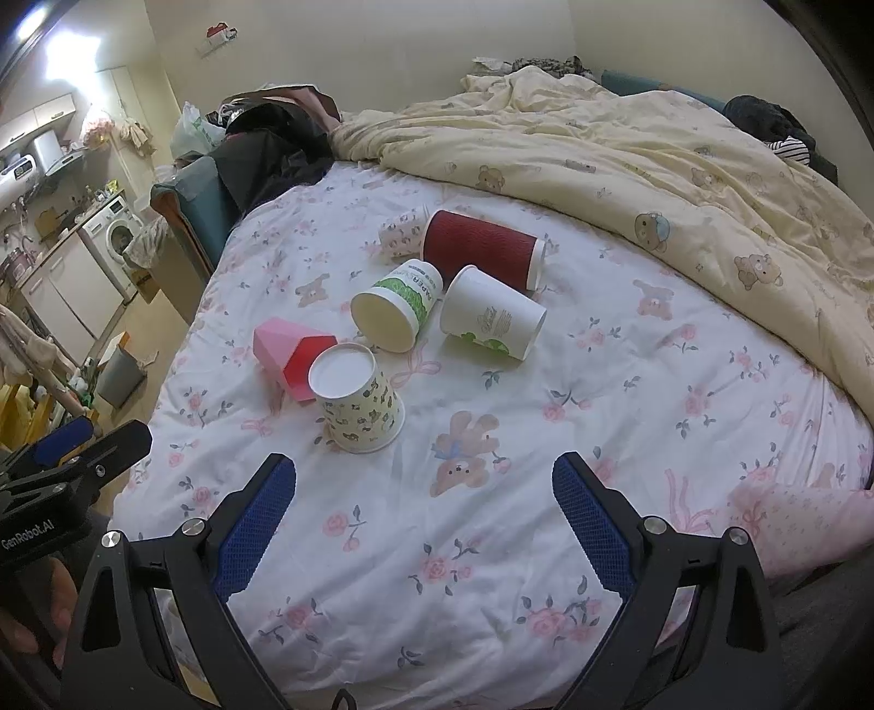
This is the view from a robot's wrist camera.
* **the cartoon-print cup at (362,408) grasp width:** 5.2 centimeters
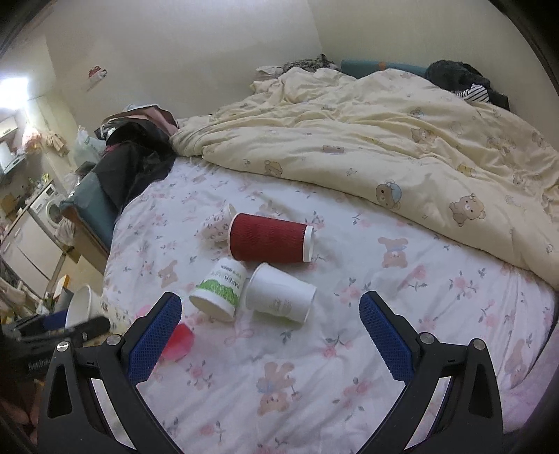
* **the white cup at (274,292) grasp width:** 5.6 centimeters
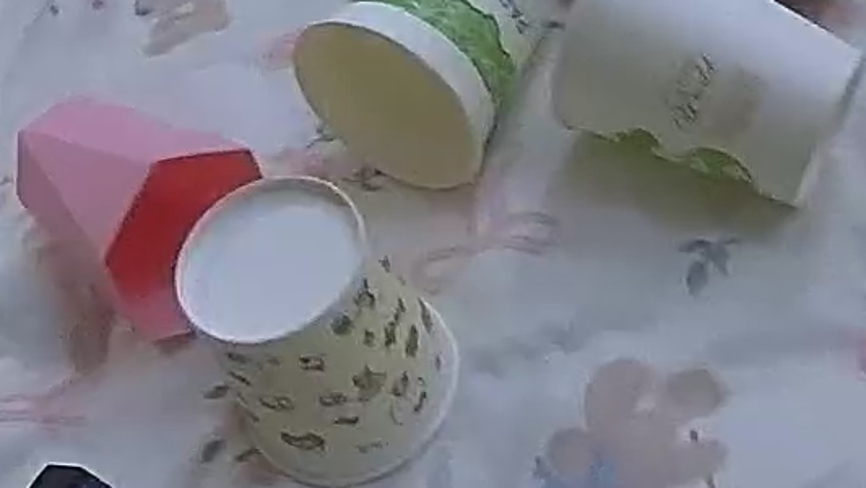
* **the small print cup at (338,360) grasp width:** 5.2 centimeters
